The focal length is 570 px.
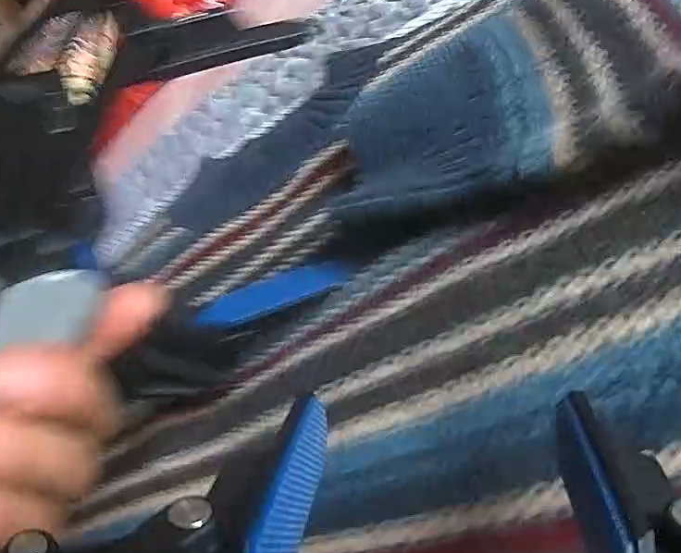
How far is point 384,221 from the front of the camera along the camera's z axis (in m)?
0.210

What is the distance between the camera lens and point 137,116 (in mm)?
705

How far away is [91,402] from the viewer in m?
0.164

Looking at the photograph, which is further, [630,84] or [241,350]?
[241,350]

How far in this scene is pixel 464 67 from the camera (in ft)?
0.733

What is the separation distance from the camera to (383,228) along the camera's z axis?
0.212 meters

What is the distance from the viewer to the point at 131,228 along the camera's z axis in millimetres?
448

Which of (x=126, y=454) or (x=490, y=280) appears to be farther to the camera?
(x=126, y=454)

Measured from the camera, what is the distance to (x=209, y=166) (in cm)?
38.5

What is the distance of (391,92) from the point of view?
9.63 inches

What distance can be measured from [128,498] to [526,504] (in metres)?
0.197

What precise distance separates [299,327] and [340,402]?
4.5 centimetres

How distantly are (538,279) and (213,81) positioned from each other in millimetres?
450

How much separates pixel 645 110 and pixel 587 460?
11.2 centimetres

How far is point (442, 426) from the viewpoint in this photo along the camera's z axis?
150mm

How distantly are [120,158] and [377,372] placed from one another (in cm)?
56.0

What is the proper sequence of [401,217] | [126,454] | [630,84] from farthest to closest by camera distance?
[126,454]
[401,217]
[630,84]

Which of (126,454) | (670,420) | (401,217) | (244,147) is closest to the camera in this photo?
(670,420)

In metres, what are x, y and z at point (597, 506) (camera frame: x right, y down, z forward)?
(0.040, 0.038, 0.081)

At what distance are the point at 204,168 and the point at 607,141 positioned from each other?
0.975 ft

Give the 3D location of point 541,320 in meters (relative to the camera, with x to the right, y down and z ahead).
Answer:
(0.053, 0.012, 0.145)

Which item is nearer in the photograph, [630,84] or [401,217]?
[630,84]

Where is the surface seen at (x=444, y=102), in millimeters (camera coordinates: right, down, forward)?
(40, -69, 217)
